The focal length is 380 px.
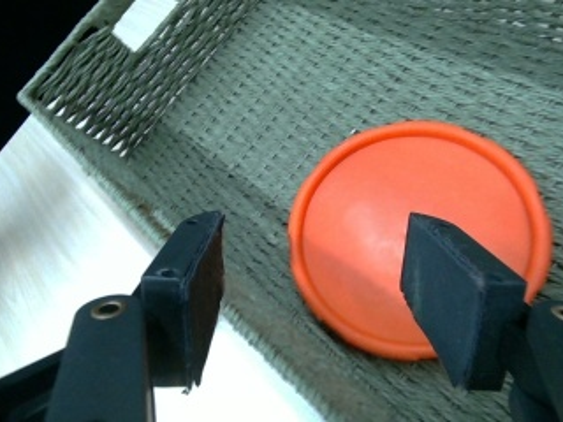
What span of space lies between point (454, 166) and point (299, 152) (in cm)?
11.9

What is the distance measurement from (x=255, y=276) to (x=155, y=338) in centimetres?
21.6

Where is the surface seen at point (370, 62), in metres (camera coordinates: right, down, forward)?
(0.073, -0.122, 0.314)

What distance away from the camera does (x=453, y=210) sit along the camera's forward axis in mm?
229

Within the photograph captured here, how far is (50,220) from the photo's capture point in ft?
1.368

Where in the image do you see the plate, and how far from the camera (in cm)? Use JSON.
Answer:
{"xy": [370, 222], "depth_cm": 24.5}

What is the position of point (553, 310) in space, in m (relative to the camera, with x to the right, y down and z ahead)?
(0.047, 0.017, 0.066)

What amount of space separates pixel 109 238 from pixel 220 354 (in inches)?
6.73

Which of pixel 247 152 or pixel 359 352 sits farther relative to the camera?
pixel 247 152

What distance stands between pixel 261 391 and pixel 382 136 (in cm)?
19.1

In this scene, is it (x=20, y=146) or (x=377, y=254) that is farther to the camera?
(x=20, y=146)

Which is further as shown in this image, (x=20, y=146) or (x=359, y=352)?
(x=20, y=146)

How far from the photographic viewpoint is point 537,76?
0.255m

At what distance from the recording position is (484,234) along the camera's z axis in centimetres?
21.9

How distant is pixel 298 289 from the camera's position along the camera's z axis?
0.269m

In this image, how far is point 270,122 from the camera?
33.3 centimetres

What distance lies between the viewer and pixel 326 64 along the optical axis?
0.331 meters

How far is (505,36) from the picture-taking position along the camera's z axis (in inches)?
10.75
